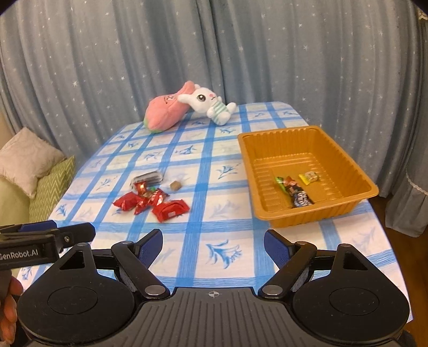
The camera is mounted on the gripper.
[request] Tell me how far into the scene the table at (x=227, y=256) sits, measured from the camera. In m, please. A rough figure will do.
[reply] approximately 0.29 m
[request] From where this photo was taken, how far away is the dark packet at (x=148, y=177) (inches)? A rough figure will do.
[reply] approximately 18 in
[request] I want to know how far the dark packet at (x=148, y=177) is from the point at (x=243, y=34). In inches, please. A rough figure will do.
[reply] approximately 27 in
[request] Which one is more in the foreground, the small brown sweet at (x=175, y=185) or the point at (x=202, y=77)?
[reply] the small brown sweet at (x=175, y=185)
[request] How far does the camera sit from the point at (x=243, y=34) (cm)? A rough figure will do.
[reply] approximately 64 cm
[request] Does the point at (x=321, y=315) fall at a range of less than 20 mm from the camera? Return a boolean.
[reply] false
